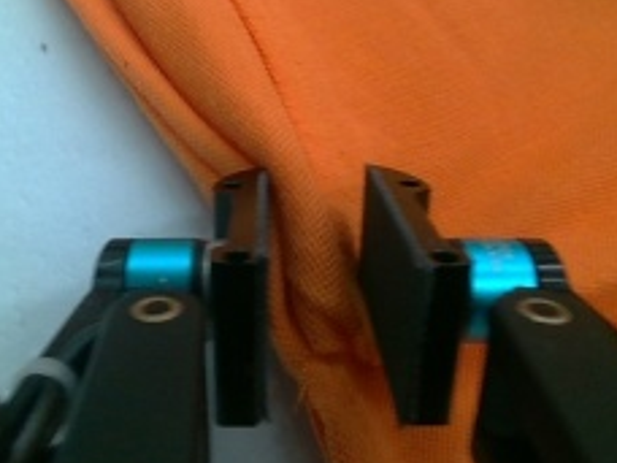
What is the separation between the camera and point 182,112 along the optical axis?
0.109 metres

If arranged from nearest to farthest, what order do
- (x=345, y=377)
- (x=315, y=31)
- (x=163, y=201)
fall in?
(x=345, y=377) < (x=163, y=201) < (x=315, y=31)

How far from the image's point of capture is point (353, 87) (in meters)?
0.131

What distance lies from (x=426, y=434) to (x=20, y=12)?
0.128 metres

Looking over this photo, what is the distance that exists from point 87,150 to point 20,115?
17 mm

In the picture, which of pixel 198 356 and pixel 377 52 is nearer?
pixel 198 356

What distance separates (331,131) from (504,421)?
0.066 meters

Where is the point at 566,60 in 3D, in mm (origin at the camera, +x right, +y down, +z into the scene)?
(66, -44, 155)

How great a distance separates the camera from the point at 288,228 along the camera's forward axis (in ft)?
0.326

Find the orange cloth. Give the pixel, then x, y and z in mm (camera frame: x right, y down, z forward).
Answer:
(572,63), at (68, -43, 155)

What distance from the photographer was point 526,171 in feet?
0.414

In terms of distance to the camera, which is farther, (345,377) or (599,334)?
(345,377)

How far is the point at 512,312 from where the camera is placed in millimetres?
75

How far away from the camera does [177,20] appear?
4.43 inches

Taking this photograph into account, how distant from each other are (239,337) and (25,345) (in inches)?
1.87

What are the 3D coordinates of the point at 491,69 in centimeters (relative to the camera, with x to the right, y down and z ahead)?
(4.4, -4.0, 14.5)

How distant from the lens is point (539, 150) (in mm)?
132

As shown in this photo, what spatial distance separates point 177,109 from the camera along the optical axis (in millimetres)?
109
